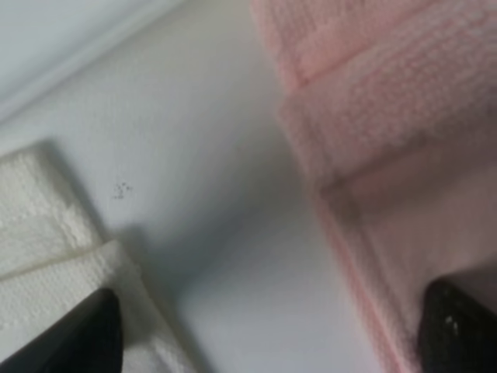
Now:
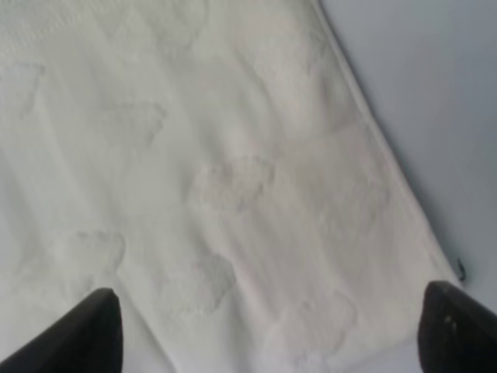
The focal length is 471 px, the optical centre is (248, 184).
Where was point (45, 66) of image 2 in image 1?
out of view
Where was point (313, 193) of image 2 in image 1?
out of view
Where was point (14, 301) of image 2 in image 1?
out of view
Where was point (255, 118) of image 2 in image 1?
out of view
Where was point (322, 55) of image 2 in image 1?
out of view
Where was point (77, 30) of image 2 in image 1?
out of view
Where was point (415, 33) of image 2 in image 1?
out of view
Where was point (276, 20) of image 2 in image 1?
out of view
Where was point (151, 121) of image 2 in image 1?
out of view
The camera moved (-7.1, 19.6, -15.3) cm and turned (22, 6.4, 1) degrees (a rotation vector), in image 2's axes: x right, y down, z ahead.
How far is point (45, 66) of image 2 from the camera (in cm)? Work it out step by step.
Same point in image 1: out of view, so can't triangulate
Depth by eye ≈ 24.0 cm
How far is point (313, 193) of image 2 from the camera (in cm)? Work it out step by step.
Same point in image 1: out of view, so can't triangulate
Depth by eye ≈ 25.1 cm
